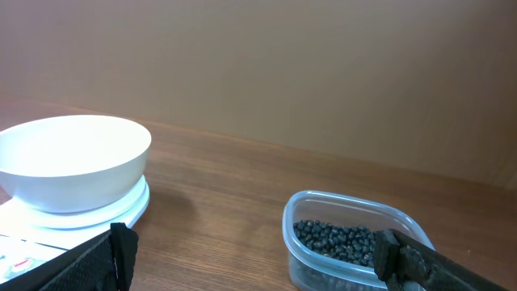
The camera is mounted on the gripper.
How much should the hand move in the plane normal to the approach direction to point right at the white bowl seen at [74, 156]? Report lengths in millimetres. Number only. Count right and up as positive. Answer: (-266, -101)
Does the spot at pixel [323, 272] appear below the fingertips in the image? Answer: yes
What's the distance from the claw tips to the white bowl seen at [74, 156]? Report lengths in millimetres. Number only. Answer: 388
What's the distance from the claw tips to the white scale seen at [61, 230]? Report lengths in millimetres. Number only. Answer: 295
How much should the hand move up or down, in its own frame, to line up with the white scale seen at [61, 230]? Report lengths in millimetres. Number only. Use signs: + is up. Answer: -135
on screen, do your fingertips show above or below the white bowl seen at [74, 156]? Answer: below
